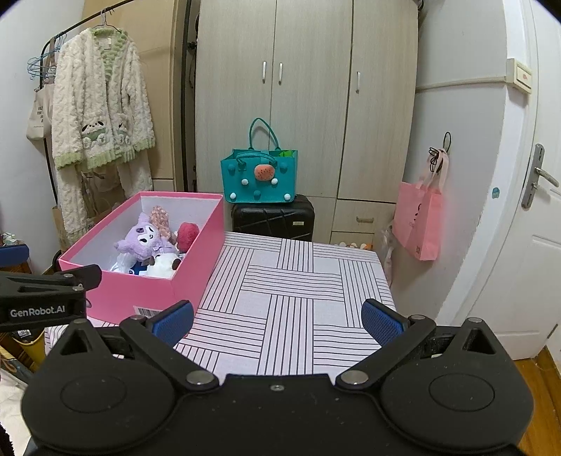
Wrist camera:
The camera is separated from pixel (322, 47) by 89.2 centimeters.
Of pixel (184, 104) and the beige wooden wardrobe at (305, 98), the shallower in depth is pixel (184, 104).
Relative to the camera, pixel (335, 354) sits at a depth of 32.5 centimeters.
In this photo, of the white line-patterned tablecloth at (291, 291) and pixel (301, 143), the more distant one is pixel (301, 143).
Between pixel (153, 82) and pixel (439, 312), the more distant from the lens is pixel (153, 82).
